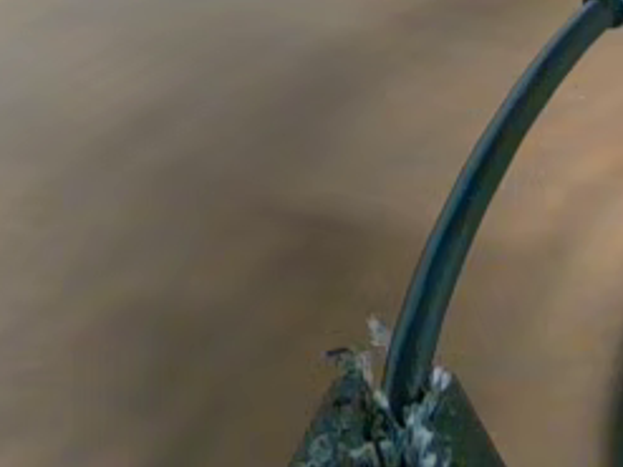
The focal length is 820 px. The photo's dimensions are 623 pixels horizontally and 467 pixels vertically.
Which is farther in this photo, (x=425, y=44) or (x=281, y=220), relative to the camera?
(x=425, y=44)

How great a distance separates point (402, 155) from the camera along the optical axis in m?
0.205

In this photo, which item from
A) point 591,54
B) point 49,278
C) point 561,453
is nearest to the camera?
point 561,453

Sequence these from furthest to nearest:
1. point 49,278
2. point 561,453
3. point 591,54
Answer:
point 591,54
point 49,278
point 561,453

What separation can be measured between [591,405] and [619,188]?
0.056m

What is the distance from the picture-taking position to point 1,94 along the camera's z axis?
21.9 cm

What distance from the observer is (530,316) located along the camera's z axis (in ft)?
0.598

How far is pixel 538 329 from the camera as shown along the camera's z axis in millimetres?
181

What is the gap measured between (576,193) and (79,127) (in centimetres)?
12.7

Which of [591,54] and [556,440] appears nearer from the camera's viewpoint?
[556,440]

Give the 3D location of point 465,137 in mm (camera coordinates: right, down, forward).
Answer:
(40, -25, 207)

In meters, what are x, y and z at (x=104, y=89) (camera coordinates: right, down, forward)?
(-0.054, -0.038, 0.219)

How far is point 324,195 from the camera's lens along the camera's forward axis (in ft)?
0.657

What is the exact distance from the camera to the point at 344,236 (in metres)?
0.194

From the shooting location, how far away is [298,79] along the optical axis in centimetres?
21.8

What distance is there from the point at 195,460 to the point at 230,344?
0.98 inches

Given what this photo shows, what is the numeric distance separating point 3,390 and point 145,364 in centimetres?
2.9

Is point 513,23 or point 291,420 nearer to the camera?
point 291,420

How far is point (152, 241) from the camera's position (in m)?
0.196

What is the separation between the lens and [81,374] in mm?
181

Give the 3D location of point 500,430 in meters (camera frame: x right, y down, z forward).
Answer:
(0.040, 0.040, 0.171)

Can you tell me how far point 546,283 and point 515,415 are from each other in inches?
1.25

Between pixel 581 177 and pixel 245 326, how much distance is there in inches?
3.52
